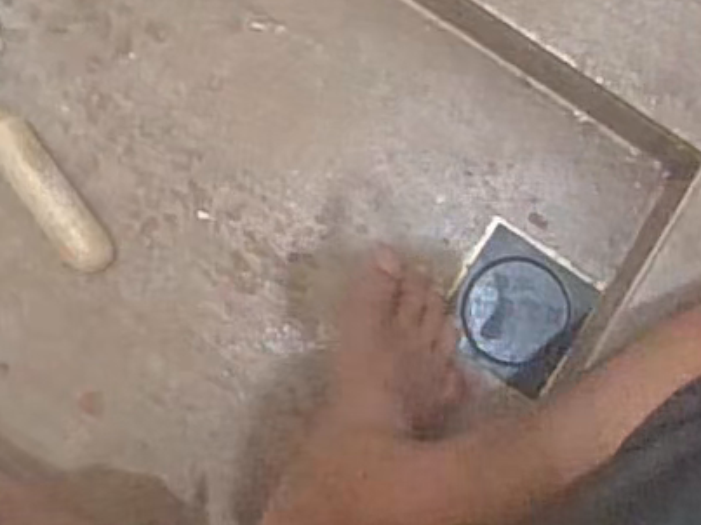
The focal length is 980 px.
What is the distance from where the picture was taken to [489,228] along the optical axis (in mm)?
726

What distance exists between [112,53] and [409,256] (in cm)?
25.2

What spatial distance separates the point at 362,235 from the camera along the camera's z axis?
0.727 meters

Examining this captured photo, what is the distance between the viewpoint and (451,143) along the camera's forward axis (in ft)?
2.384

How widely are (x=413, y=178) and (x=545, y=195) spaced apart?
0.100 meters

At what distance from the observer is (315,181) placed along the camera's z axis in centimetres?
73.2

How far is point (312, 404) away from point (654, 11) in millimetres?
366

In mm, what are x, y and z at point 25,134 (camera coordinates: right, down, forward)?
(-206, -82, 696)

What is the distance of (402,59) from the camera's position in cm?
72.8

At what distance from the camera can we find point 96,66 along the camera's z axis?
738 mm

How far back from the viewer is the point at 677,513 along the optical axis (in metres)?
0.470

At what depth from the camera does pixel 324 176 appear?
73.1 centimetres

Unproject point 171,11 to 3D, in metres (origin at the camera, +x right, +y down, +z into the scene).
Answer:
(-0.120, -0.177, 0.736)

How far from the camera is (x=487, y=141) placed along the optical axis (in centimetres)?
72.5

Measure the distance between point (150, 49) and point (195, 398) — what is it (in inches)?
9.89

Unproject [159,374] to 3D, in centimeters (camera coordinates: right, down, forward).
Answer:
(-13.2, 8.2, 73.6)

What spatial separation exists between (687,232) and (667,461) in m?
0.210
